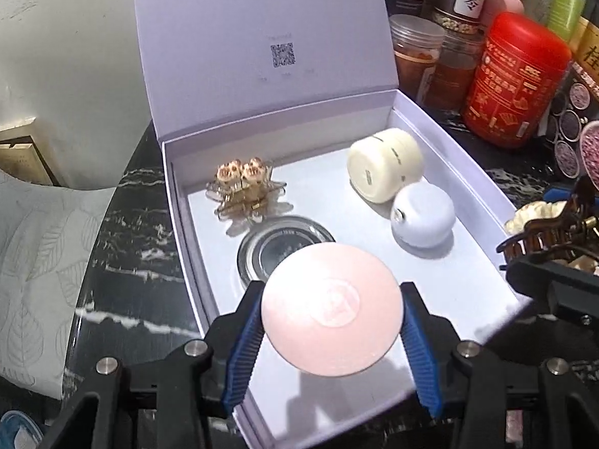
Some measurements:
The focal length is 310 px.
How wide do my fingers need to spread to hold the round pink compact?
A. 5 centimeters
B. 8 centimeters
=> A
